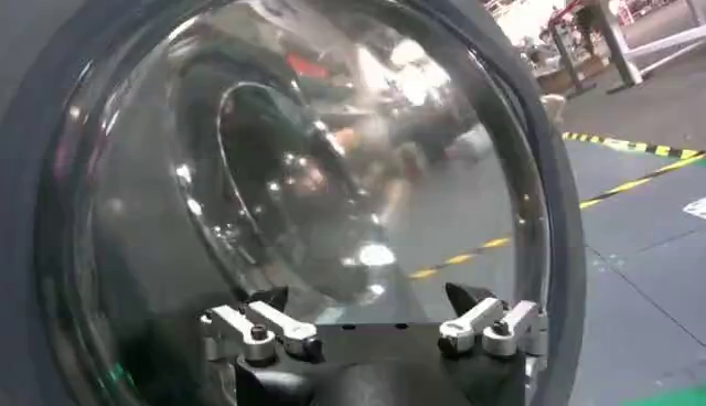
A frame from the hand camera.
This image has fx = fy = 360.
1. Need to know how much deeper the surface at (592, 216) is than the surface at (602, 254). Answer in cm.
26.0 cm, approximately.
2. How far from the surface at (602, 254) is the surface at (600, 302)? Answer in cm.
24.7 cm
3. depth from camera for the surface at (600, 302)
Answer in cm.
The depth is 89.0 cm.
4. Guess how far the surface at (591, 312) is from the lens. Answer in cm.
87.7 cm from the camera.
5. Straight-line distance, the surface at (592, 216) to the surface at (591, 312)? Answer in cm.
It comes to 59.4 cm.
